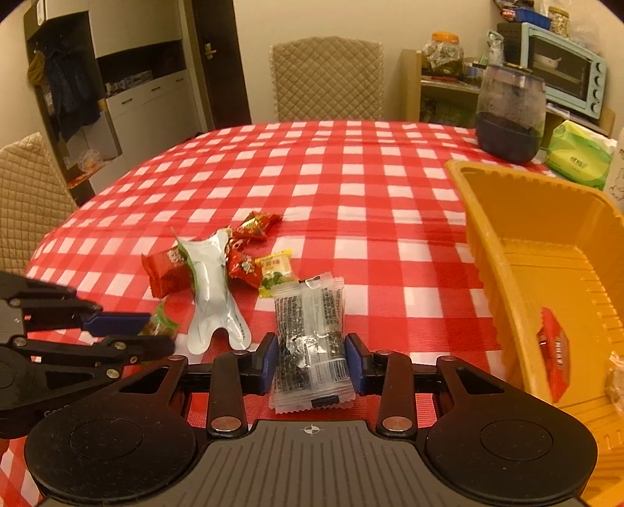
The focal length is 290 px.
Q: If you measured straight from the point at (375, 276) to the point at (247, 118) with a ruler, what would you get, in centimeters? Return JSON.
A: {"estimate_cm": 310.5}
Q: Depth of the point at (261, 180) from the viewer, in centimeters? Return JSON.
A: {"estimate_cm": 36.0}
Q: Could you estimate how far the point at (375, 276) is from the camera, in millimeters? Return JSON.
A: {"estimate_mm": 222}
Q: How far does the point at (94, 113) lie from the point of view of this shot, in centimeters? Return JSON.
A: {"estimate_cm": 147.2}
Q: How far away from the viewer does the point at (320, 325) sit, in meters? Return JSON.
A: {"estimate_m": 0.143}
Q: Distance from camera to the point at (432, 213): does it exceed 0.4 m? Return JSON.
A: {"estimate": false}
